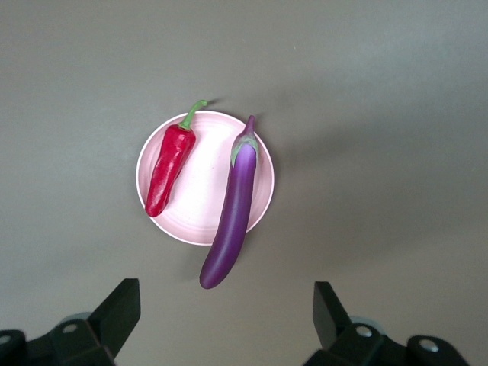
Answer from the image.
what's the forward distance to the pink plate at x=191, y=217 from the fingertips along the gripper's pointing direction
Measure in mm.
293 mm from the fingertips.

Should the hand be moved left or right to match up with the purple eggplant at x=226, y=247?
Pretty sure it's left.

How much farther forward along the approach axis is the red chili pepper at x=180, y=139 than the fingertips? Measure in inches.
About 9.5 in along the axis.

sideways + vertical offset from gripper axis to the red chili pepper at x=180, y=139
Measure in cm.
Move 7.8 cm to the left and 10.4 cm up.

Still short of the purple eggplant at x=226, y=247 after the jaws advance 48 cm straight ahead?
no

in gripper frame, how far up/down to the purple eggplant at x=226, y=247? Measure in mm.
The TCP, moving up or down in gripper coordinates to center on the purple eggplant at x=226, y=247, needs to go 43 mm down.

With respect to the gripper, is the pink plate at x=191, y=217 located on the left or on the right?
Left, no doubt.

